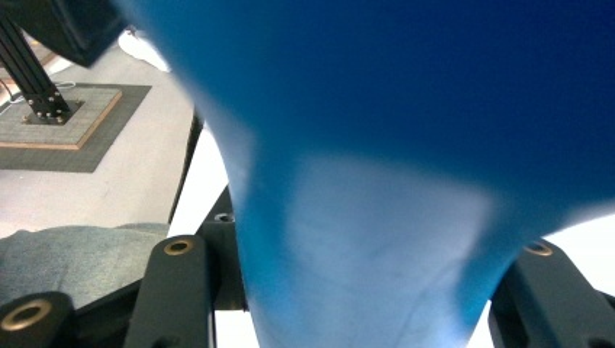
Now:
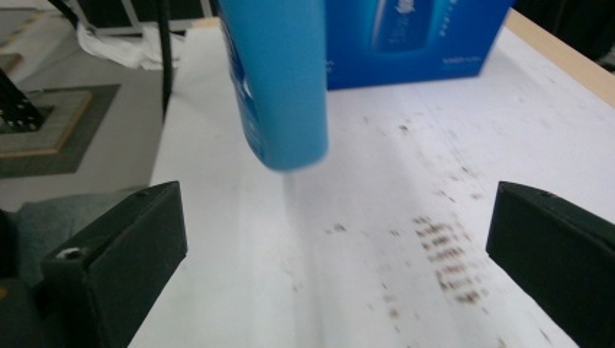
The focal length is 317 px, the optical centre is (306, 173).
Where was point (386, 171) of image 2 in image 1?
hidden
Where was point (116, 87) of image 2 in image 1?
[147, 89]
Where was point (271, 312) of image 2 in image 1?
out of view
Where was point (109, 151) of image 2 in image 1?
[130, 154]
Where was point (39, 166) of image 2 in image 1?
[59, 161]
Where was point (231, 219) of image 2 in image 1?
hidden
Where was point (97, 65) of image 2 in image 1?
[132, 65]
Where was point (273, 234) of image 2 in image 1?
out of view
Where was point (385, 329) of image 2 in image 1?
out of view
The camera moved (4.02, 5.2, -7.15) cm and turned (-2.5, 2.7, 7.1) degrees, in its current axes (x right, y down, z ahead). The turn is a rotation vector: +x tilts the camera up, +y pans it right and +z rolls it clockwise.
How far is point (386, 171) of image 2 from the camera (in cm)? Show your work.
In image 1: hidden, so can't triangulate
Depth ≈ 29.6 cm
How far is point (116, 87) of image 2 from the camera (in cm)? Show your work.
In image 1: (147, 89)
Lens distortion: small
Corrected for the turn = (147, 89) rotated by (2.5, -2.7, -7.1) degrees = (115, 94)
Disparity in y = 94 - 87 = 7 px, too small to triangulate
Depth ≈ 159.5 cm
